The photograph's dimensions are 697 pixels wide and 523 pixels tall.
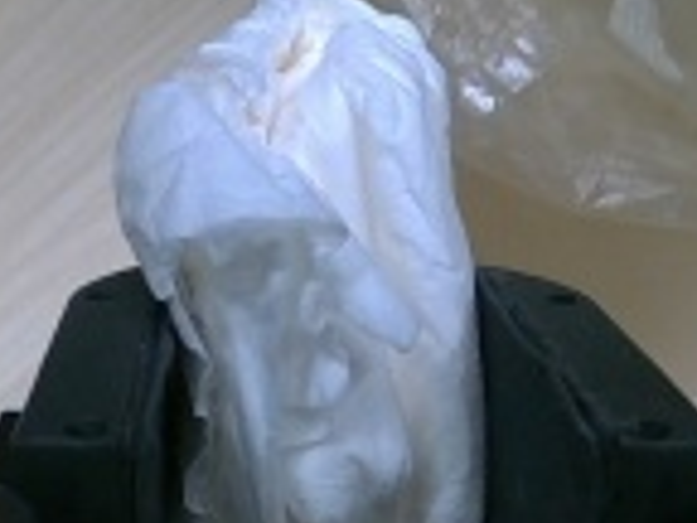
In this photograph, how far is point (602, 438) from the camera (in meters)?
0.076

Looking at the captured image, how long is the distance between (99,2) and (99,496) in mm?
238

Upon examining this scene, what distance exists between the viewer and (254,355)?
8.8cm

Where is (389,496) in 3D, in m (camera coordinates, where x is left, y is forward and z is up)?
(-0.003, 0.090, -0.020)

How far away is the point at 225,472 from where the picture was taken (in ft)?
0.295

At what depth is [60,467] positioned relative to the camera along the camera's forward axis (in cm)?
7.2

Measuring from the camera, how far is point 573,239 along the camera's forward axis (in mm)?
205

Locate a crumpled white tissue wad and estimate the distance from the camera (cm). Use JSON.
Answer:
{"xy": [312, 326], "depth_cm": 8.9}

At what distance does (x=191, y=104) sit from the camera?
0.096m

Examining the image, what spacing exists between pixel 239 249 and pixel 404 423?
0.81 inches

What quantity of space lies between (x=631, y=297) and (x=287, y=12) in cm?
11.9

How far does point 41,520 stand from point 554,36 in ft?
0.371

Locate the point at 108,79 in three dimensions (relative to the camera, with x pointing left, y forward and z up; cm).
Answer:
(6.4, 27.5, 4.8)

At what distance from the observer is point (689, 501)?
0.076 meters

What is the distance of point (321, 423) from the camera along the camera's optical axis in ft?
0.290
